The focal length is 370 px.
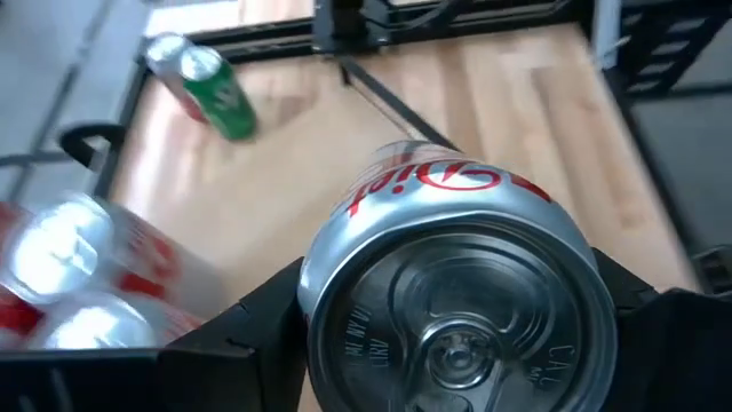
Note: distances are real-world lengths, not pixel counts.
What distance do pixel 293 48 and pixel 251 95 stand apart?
4.41 inches

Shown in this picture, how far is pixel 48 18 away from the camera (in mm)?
2333

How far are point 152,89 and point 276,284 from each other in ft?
2.267

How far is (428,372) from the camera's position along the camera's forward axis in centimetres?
8.1

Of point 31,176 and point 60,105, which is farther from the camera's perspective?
point 60,105

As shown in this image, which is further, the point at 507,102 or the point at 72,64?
the point at 72,64

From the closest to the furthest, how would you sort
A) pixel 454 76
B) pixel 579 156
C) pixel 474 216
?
1. pixel 474 216
2. pixel 579 156
3. pixel 454 76

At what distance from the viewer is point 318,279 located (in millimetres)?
81

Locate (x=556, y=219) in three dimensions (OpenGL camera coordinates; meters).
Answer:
(0.040, -0.002, -0.079)

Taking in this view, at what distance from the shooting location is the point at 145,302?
0.579 feet

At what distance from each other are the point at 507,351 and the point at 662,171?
1.675ft

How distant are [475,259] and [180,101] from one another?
58.2 centimetres

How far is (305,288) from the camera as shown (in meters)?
0.084

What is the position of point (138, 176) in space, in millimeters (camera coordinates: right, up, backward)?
(-343, 48, -551)

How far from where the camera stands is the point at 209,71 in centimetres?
45.6

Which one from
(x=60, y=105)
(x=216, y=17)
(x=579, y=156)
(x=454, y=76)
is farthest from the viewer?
(x=60, y=105)

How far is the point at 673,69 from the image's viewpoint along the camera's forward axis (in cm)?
65.6

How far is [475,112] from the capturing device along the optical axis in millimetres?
533

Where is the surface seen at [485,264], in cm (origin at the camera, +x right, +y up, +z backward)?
(2.5, -1.2, -7.9)

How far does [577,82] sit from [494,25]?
16.4cm

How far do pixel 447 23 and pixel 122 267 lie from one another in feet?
1.905

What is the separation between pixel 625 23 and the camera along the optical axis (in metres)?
0.593
